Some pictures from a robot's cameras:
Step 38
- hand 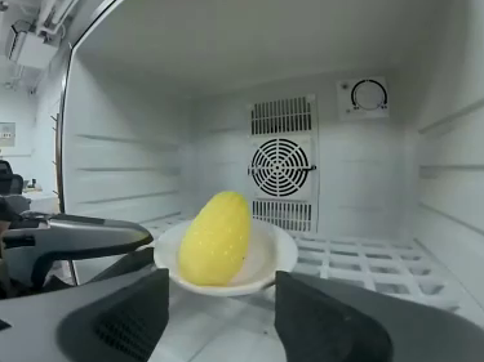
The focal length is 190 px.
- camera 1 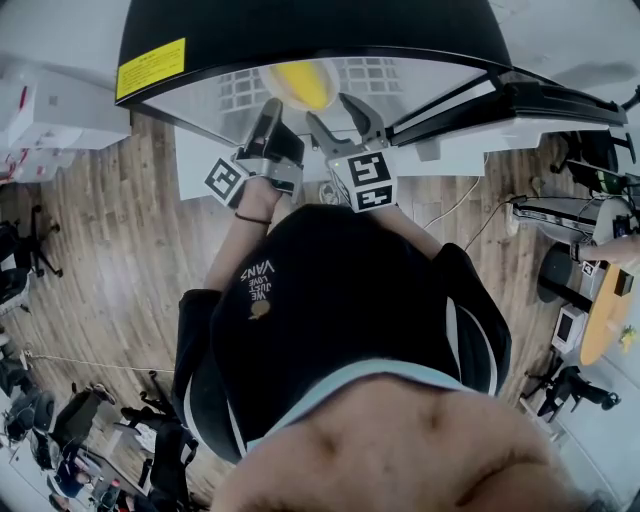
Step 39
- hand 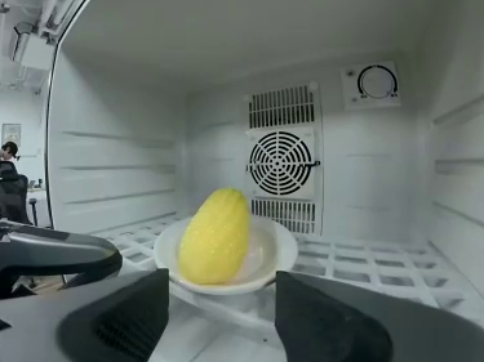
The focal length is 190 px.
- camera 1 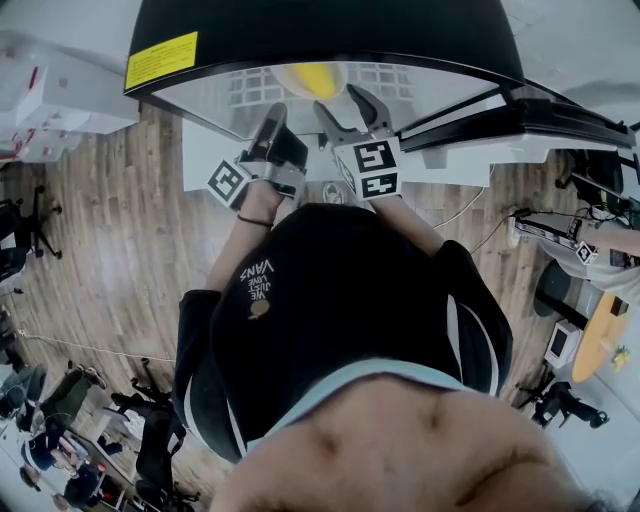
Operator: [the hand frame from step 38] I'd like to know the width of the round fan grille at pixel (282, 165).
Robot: Around 82 millimetres across.
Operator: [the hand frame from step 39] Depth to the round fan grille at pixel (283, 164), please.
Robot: 240 millimetres, roughly.
